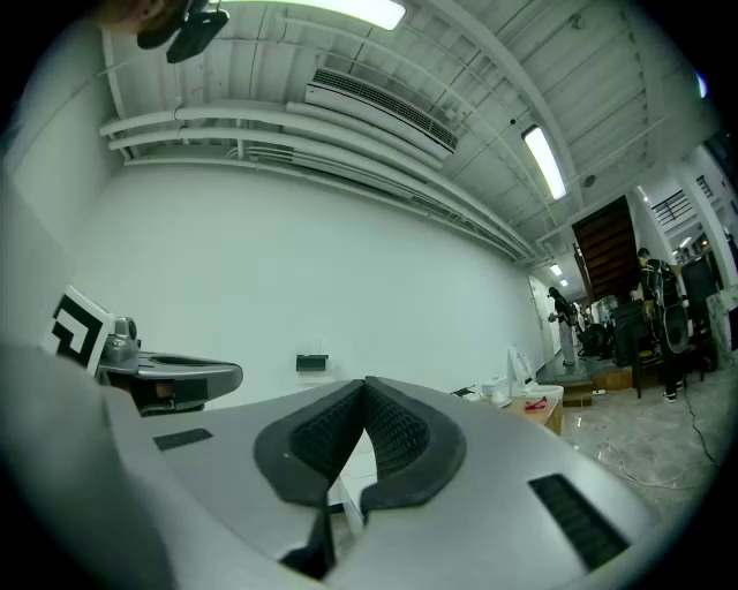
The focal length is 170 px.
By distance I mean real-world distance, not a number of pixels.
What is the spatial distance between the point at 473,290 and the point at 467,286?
0.117m

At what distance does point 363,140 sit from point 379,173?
324 millimetres

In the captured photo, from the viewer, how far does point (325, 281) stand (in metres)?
1.159

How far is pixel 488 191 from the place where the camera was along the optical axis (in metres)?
1.893

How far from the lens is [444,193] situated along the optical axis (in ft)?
5.437

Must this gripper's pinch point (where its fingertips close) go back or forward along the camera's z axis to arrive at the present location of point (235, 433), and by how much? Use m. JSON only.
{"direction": "back", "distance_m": 0.064}

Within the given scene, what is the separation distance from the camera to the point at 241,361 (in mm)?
788

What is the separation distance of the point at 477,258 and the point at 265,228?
2.613 metres

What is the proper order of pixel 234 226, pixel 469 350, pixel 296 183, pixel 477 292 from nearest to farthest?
pixel 234 226, pixel 296 183, pixel 469 350, pixel 477 292

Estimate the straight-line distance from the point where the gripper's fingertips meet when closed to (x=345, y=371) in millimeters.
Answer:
1022

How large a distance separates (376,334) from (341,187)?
1.291 m

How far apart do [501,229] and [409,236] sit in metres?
1.736

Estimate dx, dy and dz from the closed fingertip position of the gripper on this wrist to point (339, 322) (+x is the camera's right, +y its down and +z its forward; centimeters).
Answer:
(-17.6, 14.3, 100.4)

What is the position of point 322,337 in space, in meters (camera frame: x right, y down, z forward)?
(-0.278, 0.277, 1.030)

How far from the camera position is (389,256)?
58.74 inches

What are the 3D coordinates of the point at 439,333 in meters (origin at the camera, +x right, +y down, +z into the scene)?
(0.638, 0.370, 1.459)

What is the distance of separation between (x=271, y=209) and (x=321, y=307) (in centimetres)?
83.7

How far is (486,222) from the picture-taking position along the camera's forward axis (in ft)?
6.546

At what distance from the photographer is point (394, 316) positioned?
4.299 feet

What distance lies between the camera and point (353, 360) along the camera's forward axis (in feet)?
3.496

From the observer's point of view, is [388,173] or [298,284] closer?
[298,284]

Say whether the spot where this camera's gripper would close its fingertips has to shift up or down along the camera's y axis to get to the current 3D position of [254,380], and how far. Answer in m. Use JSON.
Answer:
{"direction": "down", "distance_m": 0.427}

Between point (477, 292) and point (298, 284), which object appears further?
point (477, 292)

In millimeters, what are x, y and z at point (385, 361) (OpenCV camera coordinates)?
(124, 482, 1158)

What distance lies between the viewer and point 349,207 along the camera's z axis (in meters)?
1.486

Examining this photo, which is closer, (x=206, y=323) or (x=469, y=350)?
(x=206, y=323)

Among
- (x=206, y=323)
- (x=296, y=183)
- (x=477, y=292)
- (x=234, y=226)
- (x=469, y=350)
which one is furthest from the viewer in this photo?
(x=477, y=292)
